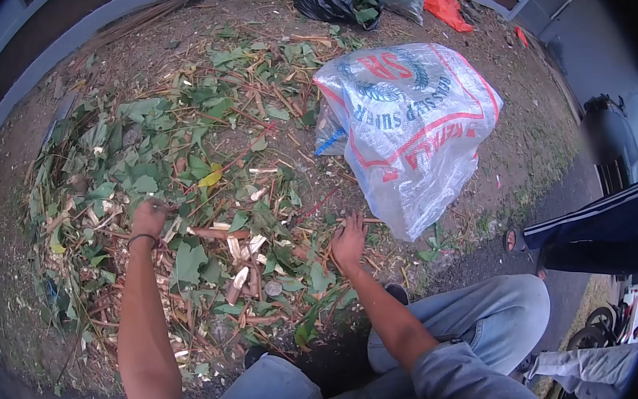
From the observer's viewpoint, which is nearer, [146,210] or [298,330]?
[146,210]

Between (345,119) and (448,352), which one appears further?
(345,119)

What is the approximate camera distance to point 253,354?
1.649 ft

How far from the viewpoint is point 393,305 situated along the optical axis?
1.297 ft

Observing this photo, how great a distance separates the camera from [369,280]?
0.479 m

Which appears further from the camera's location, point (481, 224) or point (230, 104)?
point (481, 224)

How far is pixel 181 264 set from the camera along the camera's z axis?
1.580 feet

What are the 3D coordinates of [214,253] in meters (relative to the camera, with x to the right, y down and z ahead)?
(-0.259, 0.133, 0.543)

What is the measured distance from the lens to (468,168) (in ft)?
1.843

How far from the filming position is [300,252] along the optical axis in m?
0.588

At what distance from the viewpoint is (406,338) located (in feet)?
1.057

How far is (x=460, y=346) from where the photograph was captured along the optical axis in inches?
9.41

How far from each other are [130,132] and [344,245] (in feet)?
2.358

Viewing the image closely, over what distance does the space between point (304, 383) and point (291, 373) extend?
4.6 centimetres

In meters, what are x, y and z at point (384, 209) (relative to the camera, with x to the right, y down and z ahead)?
(0.154, 0.023, 0.543)

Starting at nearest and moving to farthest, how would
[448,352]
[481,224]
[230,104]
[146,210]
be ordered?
[448,352]
[146,210]
[230,104]
[481,224]

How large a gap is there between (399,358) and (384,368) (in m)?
0.197

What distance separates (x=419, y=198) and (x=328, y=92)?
0.285 meters

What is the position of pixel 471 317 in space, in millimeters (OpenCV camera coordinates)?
(233, 169, 269)

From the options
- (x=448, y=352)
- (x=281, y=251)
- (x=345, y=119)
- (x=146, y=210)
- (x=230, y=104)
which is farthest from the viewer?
(x=230, y=104)

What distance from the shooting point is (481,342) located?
0.234 metres

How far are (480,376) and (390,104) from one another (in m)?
0.481

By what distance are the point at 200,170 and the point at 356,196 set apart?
448mm
